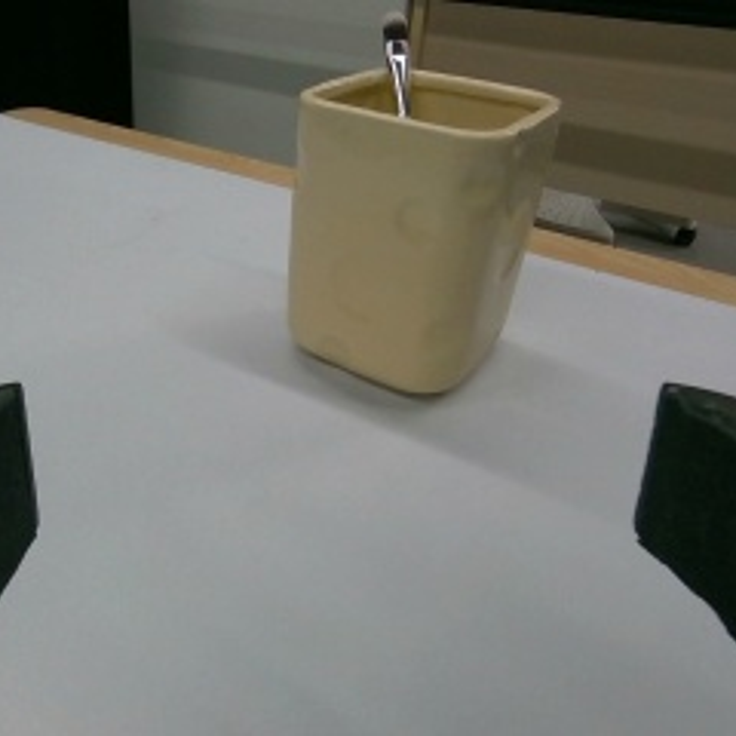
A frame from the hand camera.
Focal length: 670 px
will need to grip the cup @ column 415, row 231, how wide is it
roughly 9.4 centimeters
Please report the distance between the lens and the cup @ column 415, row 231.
roughly 22.8 centimeters
